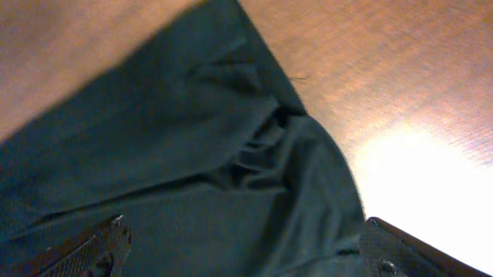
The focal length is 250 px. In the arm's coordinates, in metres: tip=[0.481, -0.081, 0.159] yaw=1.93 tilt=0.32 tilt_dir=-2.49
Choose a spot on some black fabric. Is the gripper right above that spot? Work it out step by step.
Black fabric: pixel (183, 146)
Where the gripper would land: (260, 152)
Offset right in the image ≈ -0.081 m
Offset up in the image ≈ 0.005 m
Image right, in the arm's axes = (cos(yaw), sin(yaw)) = (cos(1.93), sin(1.93)) = (-0.352, 0.936)
Image up, in the arm's axes = (-sin(yaw), cos(yaw)) = (-0.936, -0.352)
Move = offset right × image right + offset up × image up = -0.081 × (-0.352, 0.936) + 0.005 × (-0.936, -0.352) = (0.024, -0.078) m
Goal = tip + move = (0.481, -0.081) + (0.024, -0.078) = (0.505, -0.159) m
Length of the move = √(0.024² + (-0.078)²) = 0.082 m
Lined up (within 0.02 m)? 0.082 ≥ 0.02, so no
